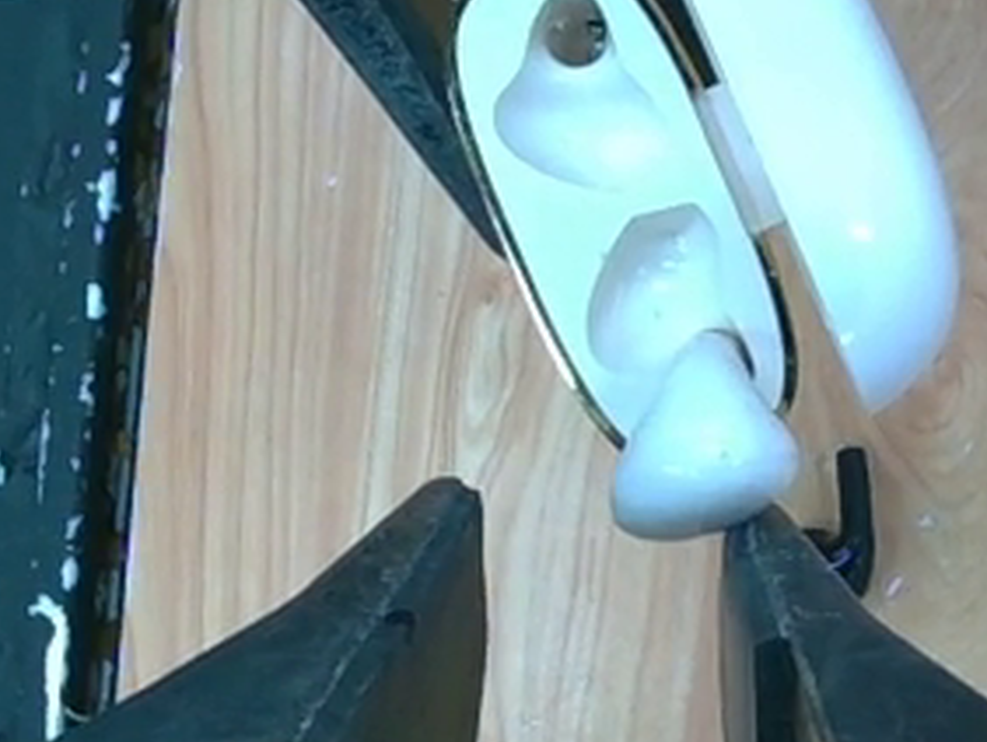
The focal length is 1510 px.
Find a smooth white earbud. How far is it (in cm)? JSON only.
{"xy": [708, 449], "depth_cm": 13.0}
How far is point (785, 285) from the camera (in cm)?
14.4
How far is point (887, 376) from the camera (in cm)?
12.9
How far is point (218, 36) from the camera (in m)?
0.320
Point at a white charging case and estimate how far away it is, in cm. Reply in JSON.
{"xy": [719, 194], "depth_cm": 14.2}
